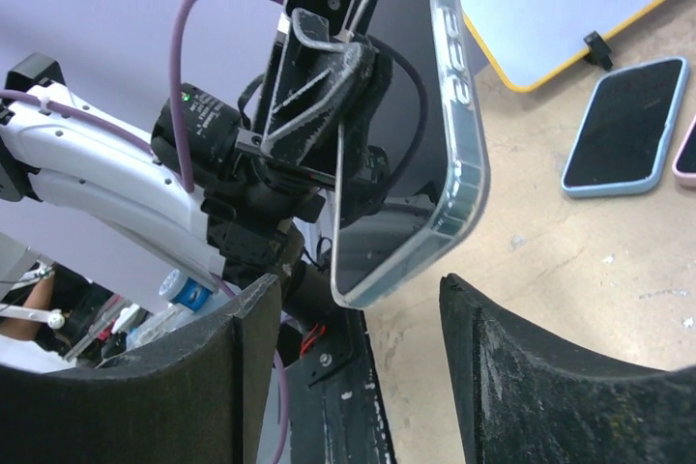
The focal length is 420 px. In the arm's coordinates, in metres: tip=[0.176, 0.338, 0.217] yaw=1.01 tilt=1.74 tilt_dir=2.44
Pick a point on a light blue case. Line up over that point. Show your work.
Light blue case: pixel (634, 188)
Going straight down, the gripper lands at: (360, 281)
Gap right in the image ≈ 0.117 m
Gap up in the image ≈ 0.174 m
Image right, in the arm's axes = (cos(yaw), sin(yaw)) = (cos(1.01), sin(1.01)) = (0.532, 0.847)
Image up, in the arm's axes = (-sin(yaw), cos(yaw)) = (-0.847, 0.532)
Move = gap right × image right + gap up × image up = 0.117 × (0.532, 0.847) + 0.174 × (-0.847, 0.532) = (-0.085, 0.192) m
Goal = tip + move = (0.176, 0.338) + (-0.085, 0.192) = (0.091, 0.530) m
Distance to move = √((-0.085)² + 0.192²) = 0.210 m
Lined up before moving (within 0.02 m)? 0.210 ≥ 0.02, so no
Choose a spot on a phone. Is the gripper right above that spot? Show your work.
Phone: pixel (617, 159)
Going straight down, the gripper lands at: (360, 281)
Gap right in the image ≈ 0.123 m
Gap up in the image ≈ 0.209 m
Image right, in the arm's axes = (cos(yaw), sin(yaw)) = (cos(1.01), sin(1.01)) = (0.532, 0.847)
Image up, in the arm's axes = (-sin(yaw), cos(yaw)) = (-0.847, 0.532)
Move = gap right × image right + gap up × image up = 0.123 × (0.532, 0.847) + 0.209 × (-0.847, 0.532) = (-0.112, 0.215) m
Goal = tip + move = (0.176, 0.338) + (-0.112, 0.215) = (0.064, 0.553) m
Distance to move = √((-0.112)² + 0.215²) = 0.242 m
Lined up (within 0.02 m)? 0.242 ≥ 0.02, so no
